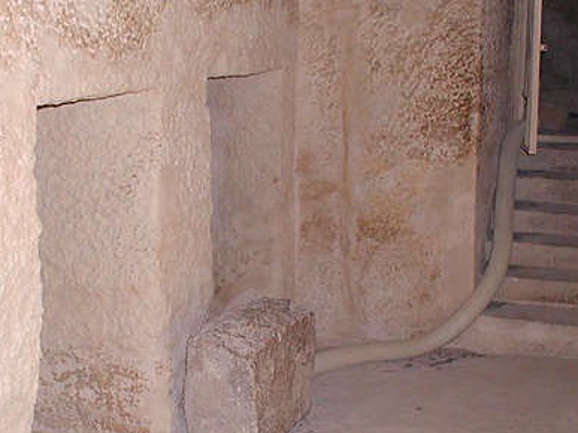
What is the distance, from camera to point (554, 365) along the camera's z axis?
583 centimetres

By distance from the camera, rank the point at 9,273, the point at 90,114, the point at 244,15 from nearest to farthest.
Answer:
the point at 9,273, the point at 90,114, the point at 244,15

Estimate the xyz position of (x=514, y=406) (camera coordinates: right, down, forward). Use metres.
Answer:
(1.18, 0.99, 5.17)

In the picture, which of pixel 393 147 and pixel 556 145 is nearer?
pixel 393 147

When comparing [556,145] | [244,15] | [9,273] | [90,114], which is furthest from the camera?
[556,145]

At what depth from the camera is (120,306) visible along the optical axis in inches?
164

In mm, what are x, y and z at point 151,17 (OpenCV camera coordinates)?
(-524, -760, 3867)

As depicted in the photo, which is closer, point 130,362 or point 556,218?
point 130,362

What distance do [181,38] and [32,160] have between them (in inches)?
45.6

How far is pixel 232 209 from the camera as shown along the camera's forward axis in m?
5.61

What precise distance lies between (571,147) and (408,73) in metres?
2.25

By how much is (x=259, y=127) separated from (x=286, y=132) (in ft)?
0.63

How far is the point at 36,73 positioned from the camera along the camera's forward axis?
3172mm

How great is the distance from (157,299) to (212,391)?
490mm

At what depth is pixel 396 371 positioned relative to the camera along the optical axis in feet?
18.7

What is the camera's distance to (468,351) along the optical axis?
6.05m

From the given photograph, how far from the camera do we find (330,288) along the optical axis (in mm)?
6065

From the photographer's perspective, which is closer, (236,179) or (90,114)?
(90,114)

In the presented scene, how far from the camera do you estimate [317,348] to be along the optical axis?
19.8 feet

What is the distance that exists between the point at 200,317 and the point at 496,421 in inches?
63.7

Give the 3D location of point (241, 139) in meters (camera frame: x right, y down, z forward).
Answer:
(-0.26, -0.42, 5.57)

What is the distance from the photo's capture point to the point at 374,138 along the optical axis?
5.97m

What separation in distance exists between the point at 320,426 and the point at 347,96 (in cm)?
203
